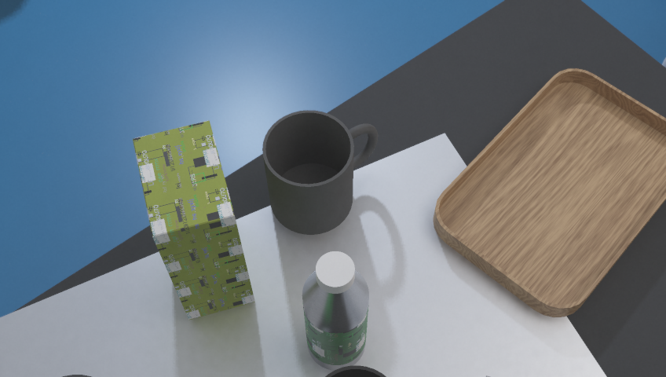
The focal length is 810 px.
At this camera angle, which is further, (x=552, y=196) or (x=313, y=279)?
(x=552, y=196)

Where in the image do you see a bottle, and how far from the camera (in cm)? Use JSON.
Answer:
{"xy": [335, 312], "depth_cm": 64.1}

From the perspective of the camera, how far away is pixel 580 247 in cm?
80.6

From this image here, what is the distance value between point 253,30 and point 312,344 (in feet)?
4.20

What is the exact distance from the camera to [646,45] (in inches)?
72.76

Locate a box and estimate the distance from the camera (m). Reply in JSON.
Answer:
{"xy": [193, 218], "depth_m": 0.630}

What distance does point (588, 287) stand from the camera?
784 millimetres

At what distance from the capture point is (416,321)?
77.1cm

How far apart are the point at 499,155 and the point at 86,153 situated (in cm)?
110.0

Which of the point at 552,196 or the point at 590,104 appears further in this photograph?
the point at 590,104

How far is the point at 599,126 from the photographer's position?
0.88m

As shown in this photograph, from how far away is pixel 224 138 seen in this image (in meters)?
1.73

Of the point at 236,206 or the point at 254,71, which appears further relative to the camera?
the point at 254,71

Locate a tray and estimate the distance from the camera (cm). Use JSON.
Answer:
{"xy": [558, 192], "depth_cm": 83.8}

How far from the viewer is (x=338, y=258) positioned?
62.6cm

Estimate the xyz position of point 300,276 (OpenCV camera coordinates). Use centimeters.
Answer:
(-3.2, 8.6, 79.6)

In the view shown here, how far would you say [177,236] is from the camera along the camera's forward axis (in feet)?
2.08

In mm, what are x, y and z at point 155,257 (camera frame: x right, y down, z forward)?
(-176, 68, 808)

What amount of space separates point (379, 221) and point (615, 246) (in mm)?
234

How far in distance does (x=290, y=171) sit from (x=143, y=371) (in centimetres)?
24.9

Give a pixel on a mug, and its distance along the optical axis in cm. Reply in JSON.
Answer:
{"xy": [312, 161], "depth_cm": 85.4}
